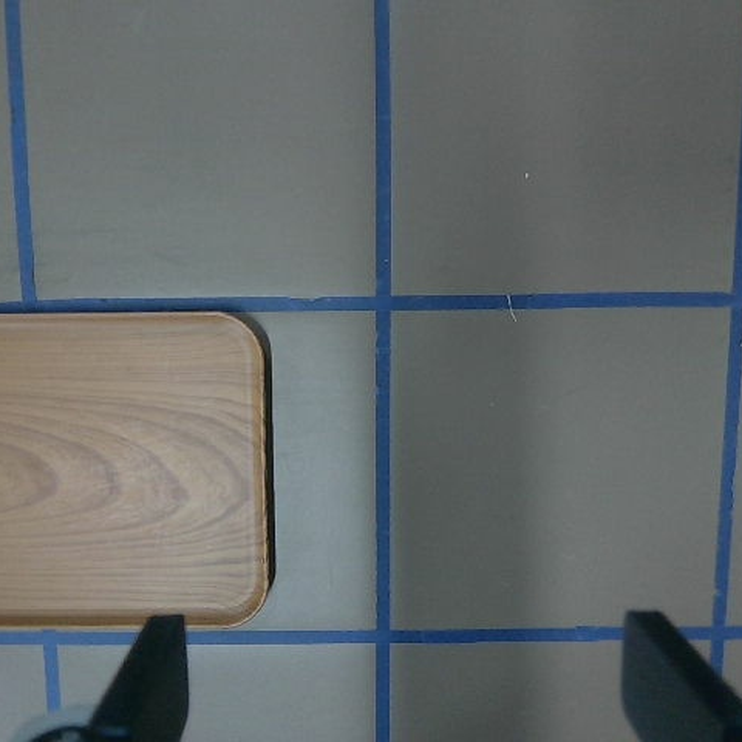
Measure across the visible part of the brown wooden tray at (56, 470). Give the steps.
Real size ≈ 22.3 cm
Edge pixels: (57, 316), (57, 625)
Size in the image = 625 − 316 = 309 px
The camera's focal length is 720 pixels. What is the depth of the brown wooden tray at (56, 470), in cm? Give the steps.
Depth = focal length × real size ÷ size in the image = 720 × 22.3 ÷ 309 = 52.0 cm
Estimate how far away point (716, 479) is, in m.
0.502
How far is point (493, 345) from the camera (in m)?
0.492
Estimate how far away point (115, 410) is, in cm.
49.8
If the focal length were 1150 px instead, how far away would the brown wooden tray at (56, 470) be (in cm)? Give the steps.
Depth = focal length × real size ÷ size in the image = 1150 × 22.3 ÷ 309 = 83.0 cm
